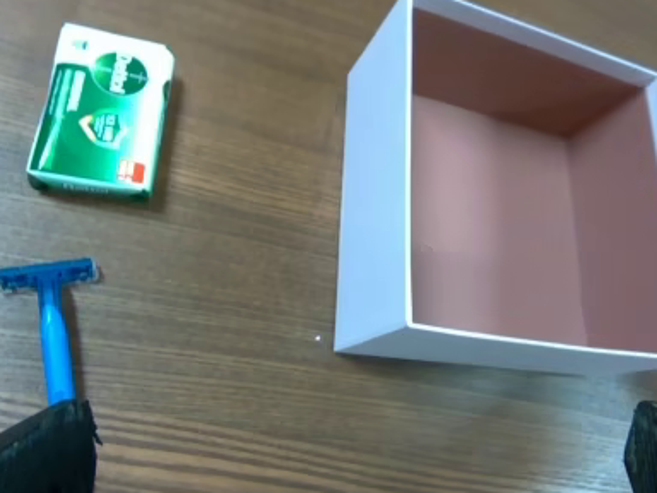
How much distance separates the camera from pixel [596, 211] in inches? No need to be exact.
15 inches
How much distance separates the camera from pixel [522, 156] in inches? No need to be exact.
16 inches
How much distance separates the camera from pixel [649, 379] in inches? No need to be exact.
15 inches
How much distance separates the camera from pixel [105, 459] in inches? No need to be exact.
10 inches
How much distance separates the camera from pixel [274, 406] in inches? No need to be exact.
12 inches
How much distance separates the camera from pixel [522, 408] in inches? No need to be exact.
14 inches
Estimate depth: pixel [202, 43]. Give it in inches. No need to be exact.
14 inches
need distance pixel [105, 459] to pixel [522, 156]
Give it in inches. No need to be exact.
13 inches
